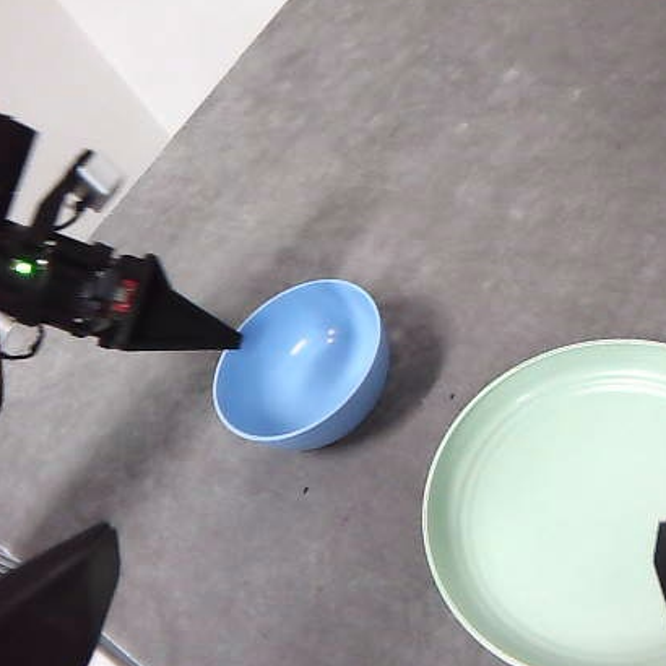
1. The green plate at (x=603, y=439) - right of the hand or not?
yes
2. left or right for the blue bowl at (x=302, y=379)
left
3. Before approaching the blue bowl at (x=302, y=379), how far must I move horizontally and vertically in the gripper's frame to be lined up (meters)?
0.063 meters left, 0.135 meters down
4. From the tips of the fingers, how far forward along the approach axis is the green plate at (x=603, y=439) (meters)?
0.278 meters
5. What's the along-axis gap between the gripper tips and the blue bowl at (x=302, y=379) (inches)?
16.0 inches
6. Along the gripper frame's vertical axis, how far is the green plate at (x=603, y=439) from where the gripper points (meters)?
0.121 meters down
